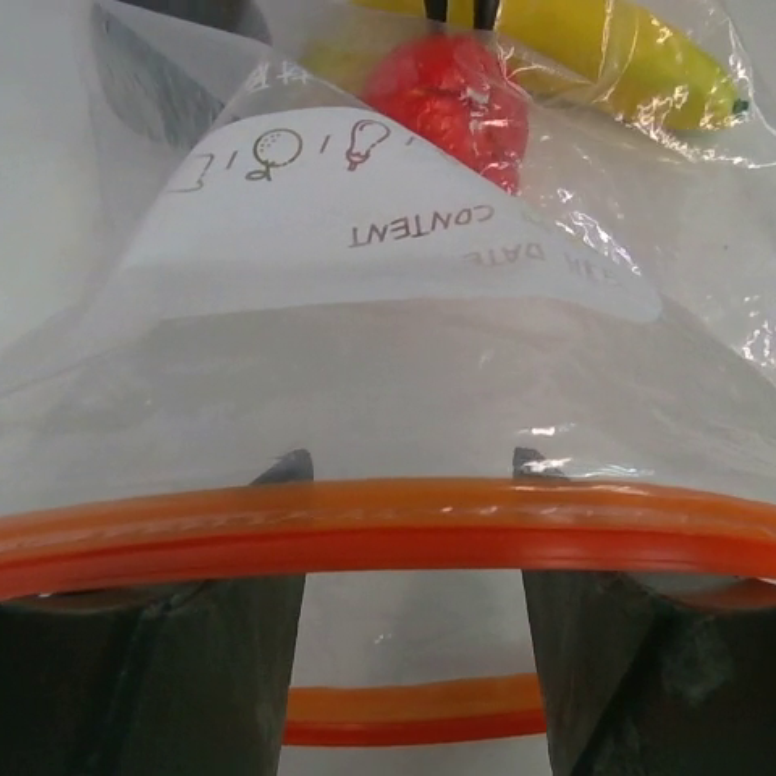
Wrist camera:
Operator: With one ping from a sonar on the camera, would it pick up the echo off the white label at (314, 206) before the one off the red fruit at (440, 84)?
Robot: yes
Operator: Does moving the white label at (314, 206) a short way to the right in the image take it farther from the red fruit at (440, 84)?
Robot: no
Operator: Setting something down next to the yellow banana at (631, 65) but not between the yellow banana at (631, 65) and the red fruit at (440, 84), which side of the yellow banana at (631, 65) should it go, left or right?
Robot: right
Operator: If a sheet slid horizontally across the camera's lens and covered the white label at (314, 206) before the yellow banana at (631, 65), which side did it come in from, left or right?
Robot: left
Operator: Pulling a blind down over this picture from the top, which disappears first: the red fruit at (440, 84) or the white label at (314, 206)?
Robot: the red fruit
